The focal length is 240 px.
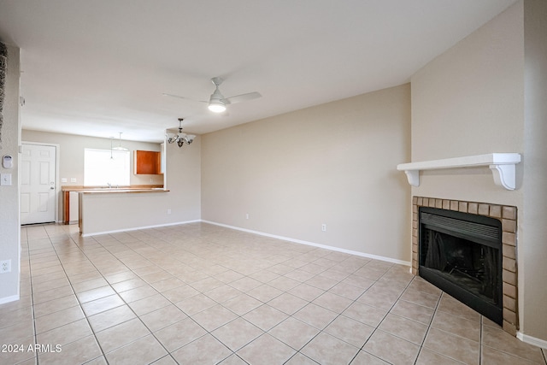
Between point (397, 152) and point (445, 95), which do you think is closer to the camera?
point (445, 95)

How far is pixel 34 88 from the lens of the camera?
3420 millimetres

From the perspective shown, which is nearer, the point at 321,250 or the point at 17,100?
the point at 17,100

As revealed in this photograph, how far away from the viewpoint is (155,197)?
6.18m

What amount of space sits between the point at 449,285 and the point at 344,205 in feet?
5.72

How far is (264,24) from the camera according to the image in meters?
2.06

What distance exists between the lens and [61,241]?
4656mm

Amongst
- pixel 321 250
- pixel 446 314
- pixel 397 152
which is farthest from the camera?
pixel 321 250

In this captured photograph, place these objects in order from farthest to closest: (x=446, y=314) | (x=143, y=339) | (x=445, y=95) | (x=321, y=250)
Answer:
(x=321, y=250) > (x=445, y=95) > (x=446, y=314) > (x=143, y=339)

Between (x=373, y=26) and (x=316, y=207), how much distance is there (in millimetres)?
2879

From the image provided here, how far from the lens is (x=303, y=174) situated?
14.9ft

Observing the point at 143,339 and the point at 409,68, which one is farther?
the point at 409,68

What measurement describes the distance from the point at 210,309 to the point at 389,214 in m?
2.68

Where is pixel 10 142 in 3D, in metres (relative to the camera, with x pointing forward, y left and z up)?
(2.37, 2.54, 0.39)

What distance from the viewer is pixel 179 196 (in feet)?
21.6

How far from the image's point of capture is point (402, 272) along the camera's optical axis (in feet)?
10.4

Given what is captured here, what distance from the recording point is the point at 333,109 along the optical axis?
13.5 ft

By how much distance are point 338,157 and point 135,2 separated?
320 centimetres

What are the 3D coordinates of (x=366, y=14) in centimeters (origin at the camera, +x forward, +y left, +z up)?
(196, -74, 134)

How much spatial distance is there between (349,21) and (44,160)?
7.89 metres

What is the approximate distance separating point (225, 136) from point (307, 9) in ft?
15.0

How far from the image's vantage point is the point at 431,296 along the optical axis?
2527 millimetres

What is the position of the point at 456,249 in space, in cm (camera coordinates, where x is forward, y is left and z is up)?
(279, -209, -76)
